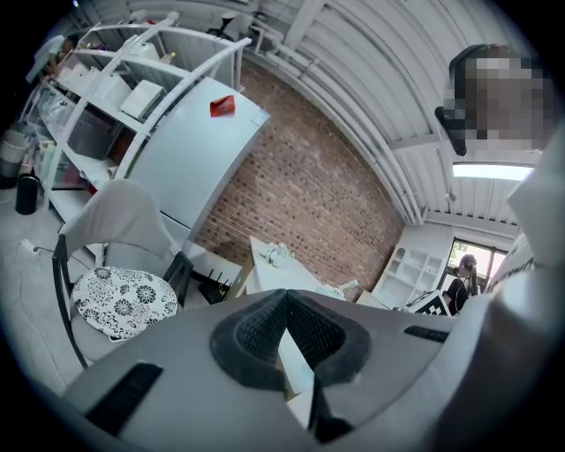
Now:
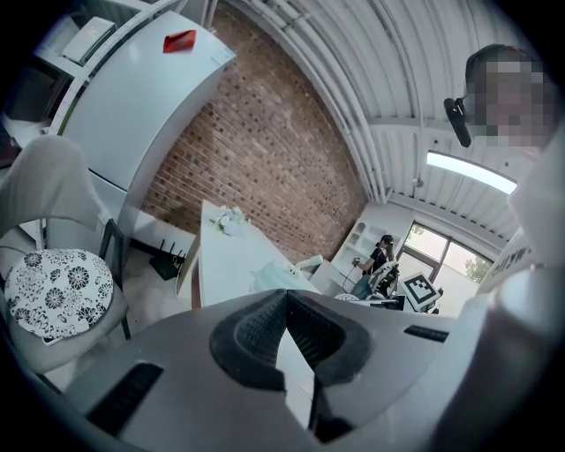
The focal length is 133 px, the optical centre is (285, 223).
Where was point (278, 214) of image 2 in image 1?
[315, 246]
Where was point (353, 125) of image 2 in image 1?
[377, 153]
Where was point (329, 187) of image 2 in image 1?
[363, 216]
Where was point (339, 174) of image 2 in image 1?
[371, 202]
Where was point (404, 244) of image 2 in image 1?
[448, 264]
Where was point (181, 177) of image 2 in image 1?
[230, 217]
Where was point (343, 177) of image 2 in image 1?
[376, 204]
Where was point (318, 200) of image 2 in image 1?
[353, 230]
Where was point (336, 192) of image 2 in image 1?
[371, 220]
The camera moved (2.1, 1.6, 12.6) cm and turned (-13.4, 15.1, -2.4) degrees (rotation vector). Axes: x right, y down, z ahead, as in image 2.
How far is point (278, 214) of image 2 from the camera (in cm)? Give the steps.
Match in image 1: (315, 246)
Lens distortion: small
With the camera's turn undone = (315, 246) rotated by (13.4, -15.1, 2.4) degrees = (279, 215)
Disparity in x = 279 - 278 = 1 px, too small to triangulate
Estimated depth ~ 166.5 cm
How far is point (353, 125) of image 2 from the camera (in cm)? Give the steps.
Match in image 1: (377, 153)
Lens distortion: too large to triangulate
Estimated depth ~ 143.8 cm
